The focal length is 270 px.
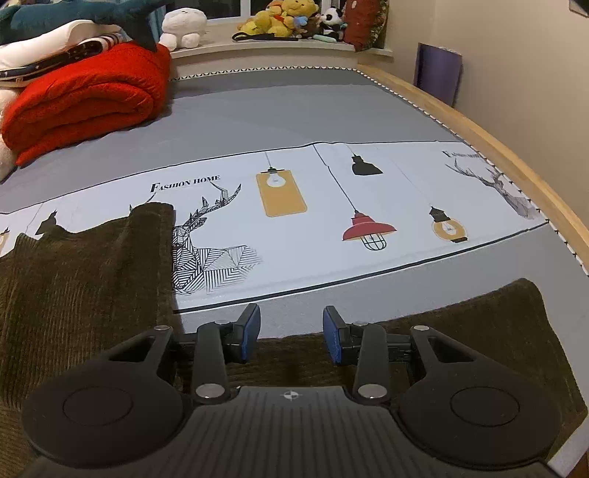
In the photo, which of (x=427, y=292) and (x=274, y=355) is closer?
(x=274, y=355)

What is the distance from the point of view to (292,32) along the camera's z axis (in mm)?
1096

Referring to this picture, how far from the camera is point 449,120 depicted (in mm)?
663

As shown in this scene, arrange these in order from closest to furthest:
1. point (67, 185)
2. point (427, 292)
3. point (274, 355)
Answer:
point (274, 355)
point (427, 292)
point (67, 185)

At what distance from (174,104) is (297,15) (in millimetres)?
850

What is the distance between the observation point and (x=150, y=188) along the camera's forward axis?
44.3cm

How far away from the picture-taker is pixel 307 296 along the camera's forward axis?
30.0cm

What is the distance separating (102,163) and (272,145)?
0.414m

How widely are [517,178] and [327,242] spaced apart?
1.722 ft

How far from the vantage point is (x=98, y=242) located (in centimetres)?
32.6

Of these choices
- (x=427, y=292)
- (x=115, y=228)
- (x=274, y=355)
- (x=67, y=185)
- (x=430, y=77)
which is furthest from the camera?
(x=430, y=77)

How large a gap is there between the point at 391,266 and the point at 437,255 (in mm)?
78

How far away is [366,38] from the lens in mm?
1007

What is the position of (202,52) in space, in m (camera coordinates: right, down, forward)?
(-0.397, -0.866, 0.955)

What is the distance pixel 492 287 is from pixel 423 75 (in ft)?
3.623

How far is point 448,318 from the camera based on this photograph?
25.8 cm

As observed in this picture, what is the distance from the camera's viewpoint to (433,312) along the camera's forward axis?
26.8 cm

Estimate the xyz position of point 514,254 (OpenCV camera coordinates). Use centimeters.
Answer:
(36.5, 1.4, 34.1)

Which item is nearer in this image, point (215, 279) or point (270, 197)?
point (215, 279)

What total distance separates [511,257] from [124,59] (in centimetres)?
104.2

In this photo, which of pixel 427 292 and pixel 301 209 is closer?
pixel 427 292

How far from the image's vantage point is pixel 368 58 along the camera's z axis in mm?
1106

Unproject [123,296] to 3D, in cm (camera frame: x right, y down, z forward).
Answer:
(-19.2, 5.7, 27.0)
